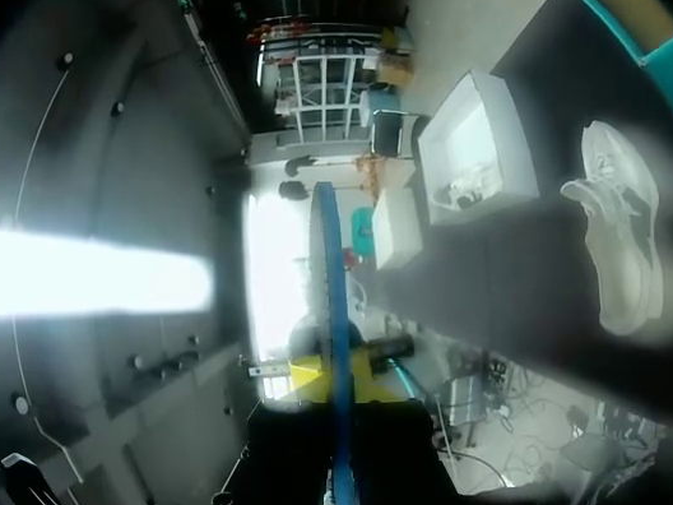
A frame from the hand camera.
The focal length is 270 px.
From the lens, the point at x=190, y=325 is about 3.2 m away.
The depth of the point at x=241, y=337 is 4.3 m.
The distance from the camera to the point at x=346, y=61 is 3.1 m.
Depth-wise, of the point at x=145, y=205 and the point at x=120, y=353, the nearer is the point at x=120, y=353.
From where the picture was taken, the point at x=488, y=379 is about 1.6 m away.
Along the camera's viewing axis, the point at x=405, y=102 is 3.0 m out.
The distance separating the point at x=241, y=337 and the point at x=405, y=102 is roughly 4.4 m.
